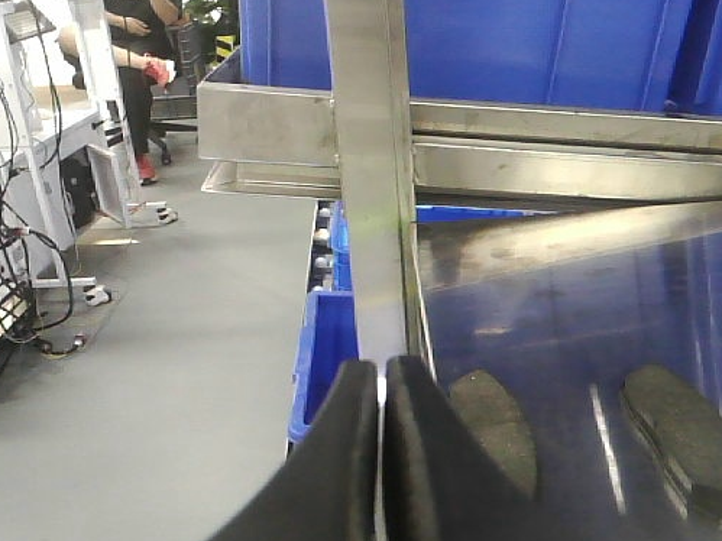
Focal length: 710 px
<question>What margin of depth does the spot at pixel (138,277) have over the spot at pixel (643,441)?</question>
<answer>77.6 inches.</answer>
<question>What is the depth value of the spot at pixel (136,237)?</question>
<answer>102.9 inches.</answer>
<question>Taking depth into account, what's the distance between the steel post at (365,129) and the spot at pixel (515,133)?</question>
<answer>5.8 inches.</answer>
